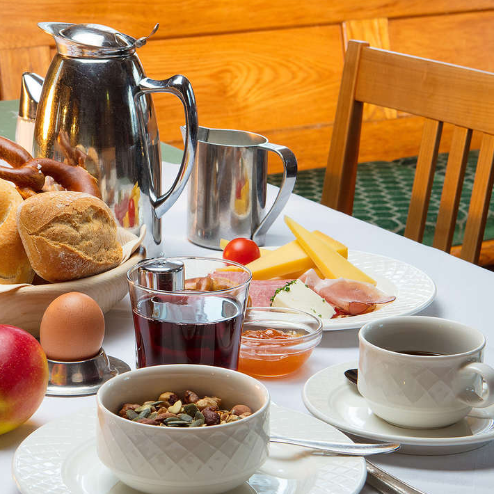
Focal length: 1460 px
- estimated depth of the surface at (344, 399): 40.1 in
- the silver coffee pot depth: 51.0 in
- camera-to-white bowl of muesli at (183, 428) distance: 33.8 in
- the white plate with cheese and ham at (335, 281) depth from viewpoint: 47.7 in
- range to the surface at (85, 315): 42.4 in
